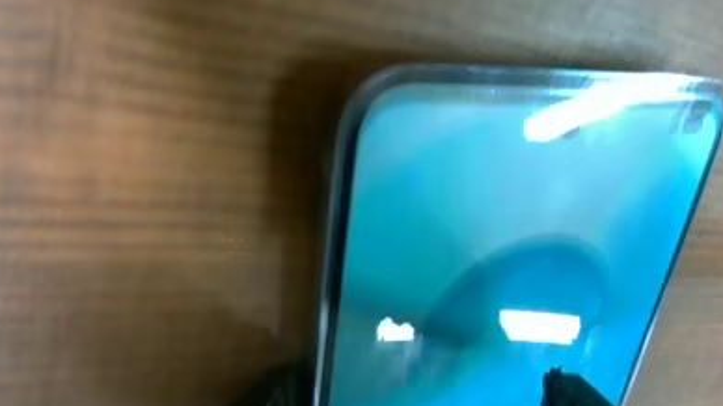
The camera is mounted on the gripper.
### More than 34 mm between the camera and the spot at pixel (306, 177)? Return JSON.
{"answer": true}

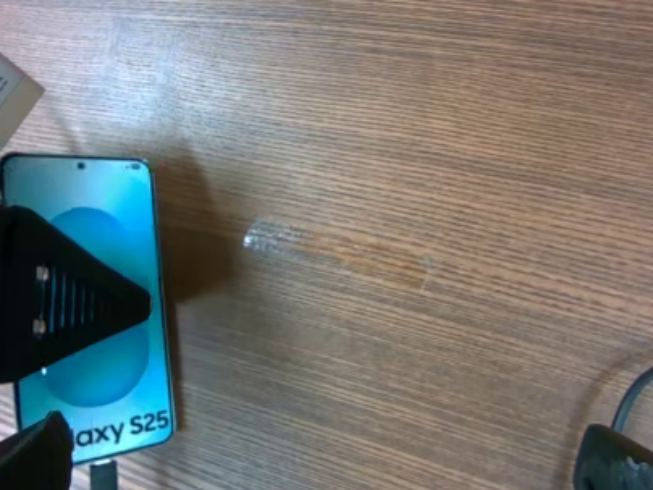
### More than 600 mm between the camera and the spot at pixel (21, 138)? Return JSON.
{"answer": false}

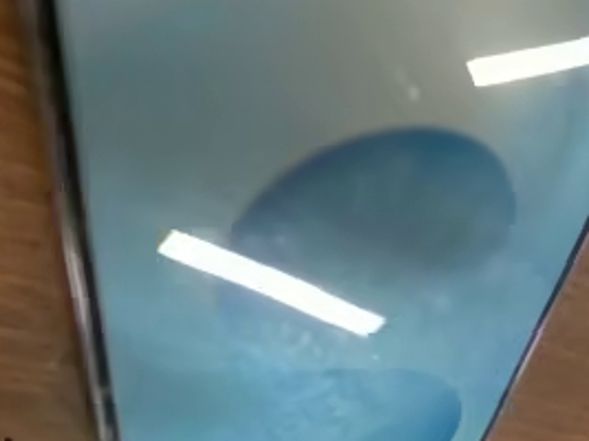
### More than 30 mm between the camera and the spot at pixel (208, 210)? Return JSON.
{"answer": true}

